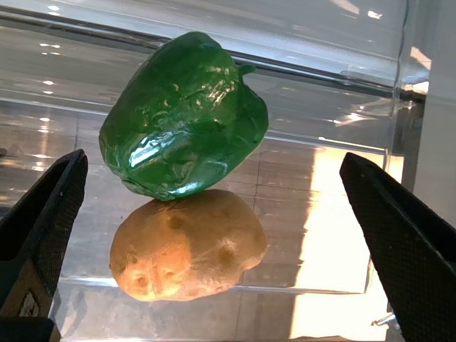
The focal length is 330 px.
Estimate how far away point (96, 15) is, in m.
0.238
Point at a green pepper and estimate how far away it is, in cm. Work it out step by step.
Location: (184, 128)
Edges: (122, 182), (238, 66)
Size in pixels = sqrt((238 - 122)^2 + (182 - 66)^2) = 164 px
Actual size: about 8.3 cm
Distance = focal length * actual size / size in pixels = 330 * 8.3 / 164 = 16.7 cm
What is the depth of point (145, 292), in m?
0.175
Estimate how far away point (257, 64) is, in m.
0.264
